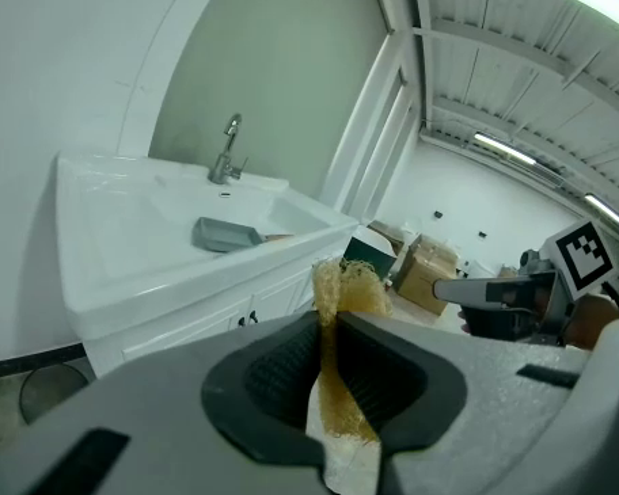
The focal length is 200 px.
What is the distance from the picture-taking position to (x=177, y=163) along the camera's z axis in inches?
23.62

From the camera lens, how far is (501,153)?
3072 mm

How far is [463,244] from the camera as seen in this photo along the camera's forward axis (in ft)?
13.29

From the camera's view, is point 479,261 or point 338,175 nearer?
point 338,175

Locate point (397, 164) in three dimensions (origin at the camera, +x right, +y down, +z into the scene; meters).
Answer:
(1.617, -1.500, 3.364)

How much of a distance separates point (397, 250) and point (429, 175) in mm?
2983

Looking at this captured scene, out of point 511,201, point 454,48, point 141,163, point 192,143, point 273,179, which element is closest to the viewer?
point 141,163

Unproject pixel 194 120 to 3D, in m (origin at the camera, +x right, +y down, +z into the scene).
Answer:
(-0.480, -0.502, 0.680)

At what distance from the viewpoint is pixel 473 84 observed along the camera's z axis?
5.981ft

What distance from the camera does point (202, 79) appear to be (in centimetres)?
59.7

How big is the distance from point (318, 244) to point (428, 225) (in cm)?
460.4

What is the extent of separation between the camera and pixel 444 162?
12.641 feet

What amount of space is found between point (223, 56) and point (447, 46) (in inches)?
105.36

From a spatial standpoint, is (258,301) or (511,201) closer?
(258,301)

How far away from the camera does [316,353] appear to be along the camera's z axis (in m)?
0.11

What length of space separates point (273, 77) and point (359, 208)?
2.26 metres

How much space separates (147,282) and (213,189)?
536 mm

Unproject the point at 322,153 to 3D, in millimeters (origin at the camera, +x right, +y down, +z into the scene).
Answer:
(105, -800, 1629)

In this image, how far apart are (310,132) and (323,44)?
61.8 centimetres

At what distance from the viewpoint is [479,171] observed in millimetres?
3549

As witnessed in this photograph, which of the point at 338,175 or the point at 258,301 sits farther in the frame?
the point at 338,175

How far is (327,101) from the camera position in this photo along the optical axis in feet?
4.23

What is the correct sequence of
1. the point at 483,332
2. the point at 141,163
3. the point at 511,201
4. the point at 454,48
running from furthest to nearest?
the point at 511,201 > the point at 454,48 > the point at 141,163 > the point at 483,332
